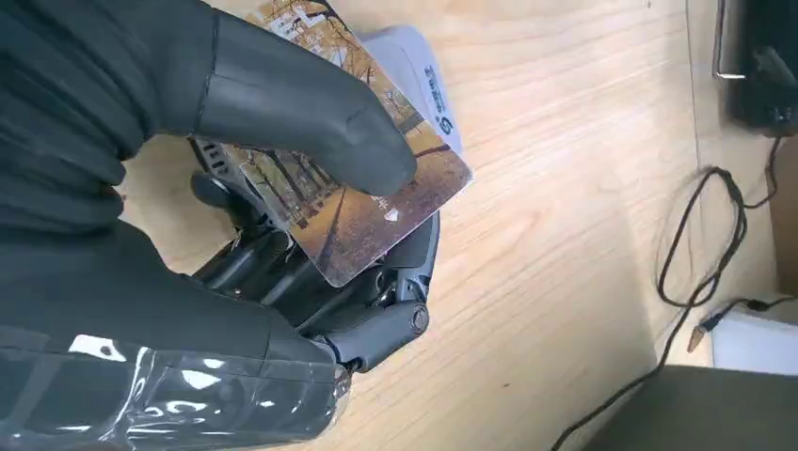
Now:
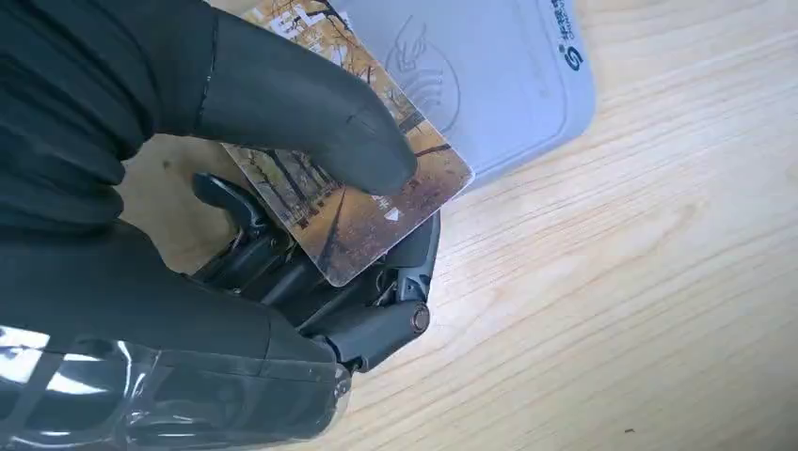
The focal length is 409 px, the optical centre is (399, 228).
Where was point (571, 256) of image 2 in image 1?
[459, 255]
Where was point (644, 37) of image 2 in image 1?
[501, 91]
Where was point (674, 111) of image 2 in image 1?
[523, 145]
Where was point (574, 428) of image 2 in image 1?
[466, 389]
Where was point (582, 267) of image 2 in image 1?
[467, 263]
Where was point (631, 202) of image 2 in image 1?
[498, 212]
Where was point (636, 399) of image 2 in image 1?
[508, 361]
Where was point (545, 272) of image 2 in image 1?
[440, 269]
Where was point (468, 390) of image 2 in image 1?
[387, 368]
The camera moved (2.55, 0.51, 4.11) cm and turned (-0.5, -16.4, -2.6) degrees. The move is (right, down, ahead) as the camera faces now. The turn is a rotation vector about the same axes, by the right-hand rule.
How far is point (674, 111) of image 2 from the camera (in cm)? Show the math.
Match in image 1: (523, 145)
Lens distortion: small
With the camera's turn undone = (523, 145) rotated by (0.5, 16.4, 2.6) degrees = (672, 138)
Parallax in y = 138 - 111 = 27 px
Pixels from centre = 138 - 228 = -90 px
Depth = (focal length * move down - pixels from centre * move ahead) / parallax = (409 * 0.51 - (-90) * 4.11) / 27 = (208.59 - (-369.9)) / 27 = 578.49 / 27 = 21.4 cm
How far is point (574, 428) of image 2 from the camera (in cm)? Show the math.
Match in image 1: (466, 389)
Lens distortion: small
With the camera's turn undone = (466, 389) rotated by (0.5, 16.4, 2.6) degrees = (587, 405)
Parallax in y = 405 - 428 = -23 px
Pixels from centre = 405 - 228 = 177 px
Depth = (focal length * move down - pixels from centre * move ahead) / parallax = (409 * 0.51 - 177 * 4.11) / (-23) = (208.59 - 727.47) / (-23) = -518.88 / (-23) = 22.6 cm
